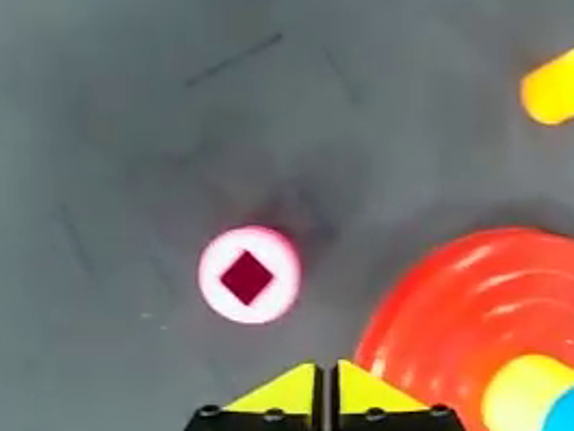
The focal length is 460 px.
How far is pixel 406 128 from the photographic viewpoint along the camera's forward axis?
0.220 m

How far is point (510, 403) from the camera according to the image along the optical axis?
178mm

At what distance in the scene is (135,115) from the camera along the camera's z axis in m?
0.222

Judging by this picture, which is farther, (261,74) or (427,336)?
(261,74)

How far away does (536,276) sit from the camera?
195 millimetres

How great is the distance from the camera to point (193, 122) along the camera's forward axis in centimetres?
22.1

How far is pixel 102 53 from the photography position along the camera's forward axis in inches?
8.80

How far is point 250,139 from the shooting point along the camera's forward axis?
0.221 metres

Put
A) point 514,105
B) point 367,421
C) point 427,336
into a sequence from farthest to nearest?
point 514,105 → point 427,336 → point 367,421

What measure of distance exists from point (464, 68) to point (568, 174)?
83mm

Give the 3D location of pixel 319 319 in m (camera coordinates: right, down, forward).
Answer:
(0.015, 0.050, 0.217)

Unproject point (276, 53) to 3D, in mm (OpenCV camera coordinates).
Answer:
(-7, -82, 222)

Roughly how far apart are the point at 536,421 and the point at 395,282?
3.74 inches

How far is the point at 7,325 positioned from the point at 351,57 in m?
0.239

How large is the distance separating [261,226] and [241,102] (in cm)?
6.1

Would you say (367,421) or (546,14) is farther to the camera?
(546,14)

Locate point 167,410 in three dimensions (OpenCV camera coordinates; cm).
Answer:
(-6.4, 10.0, 21.7)

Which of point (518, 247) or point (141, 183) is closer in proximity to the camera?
point (518, 247)

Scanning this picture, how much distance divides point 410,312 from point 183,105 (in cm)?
14.9

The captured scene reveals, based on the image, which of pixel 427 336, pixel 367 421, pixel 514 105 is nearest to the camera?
pixel 367 421

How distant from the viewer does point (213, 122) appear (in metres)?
0.221

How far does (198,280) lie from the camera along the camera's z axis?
0.717 feet

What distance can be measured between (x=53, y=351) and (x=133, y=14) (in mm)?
187
